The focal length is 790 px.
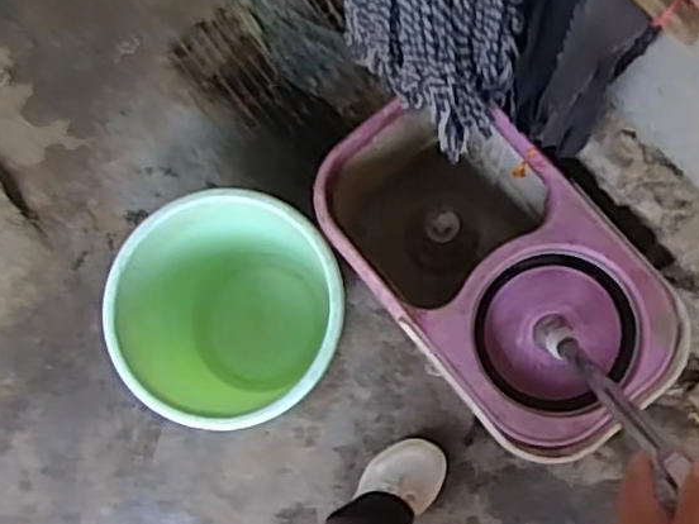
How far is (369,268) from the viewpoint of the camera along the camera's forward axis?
0.945 metres

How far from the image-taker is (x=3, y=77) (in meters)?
1.274

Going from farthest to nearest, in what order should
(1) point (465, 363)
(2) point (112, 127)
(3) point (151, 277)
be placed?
(2) point (112, 127), (3) point (151, 277), (1) point (465, 363)

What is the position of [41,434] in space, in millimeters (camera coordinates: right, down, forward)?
(-468, 263, 1205)

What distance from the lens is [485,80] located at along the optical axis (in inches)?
30.71

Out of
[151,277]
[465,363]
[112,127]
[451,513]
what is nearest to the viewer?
[465,363]

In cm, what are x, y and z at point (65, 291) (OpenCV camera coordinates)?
(-43.8, 4.6, 122.7)

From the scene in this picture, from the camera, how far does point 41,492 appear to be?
3.891 feet

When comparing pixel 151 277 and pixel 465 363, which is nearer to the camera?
pixel 465 363

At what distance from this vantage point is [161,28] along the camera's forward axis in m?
1.284

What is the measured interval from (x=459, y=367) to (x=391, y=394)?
11.06 inches

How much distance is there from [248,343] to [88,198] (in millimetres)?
353

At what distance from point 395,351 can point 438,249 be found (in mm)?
162

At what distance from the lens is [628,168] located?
0.883m

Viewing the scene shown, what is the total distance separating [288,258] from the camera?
1.159m

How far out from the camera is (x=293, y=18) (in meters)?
1.250

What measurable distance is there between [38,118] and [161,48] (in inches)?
8.89

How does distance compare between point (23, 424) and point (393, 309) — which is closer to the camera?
point (393, 309)

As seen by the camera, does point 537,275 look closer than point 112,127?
Yes

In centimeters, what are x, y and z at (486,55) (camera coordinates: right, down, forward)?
(12.9, -19.3, 74.1)

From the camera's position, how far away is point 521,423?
0.880 metres

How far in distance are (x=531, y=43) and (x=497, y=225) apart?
452mm

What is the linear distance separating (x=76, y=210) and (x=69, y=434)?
1.143 feet
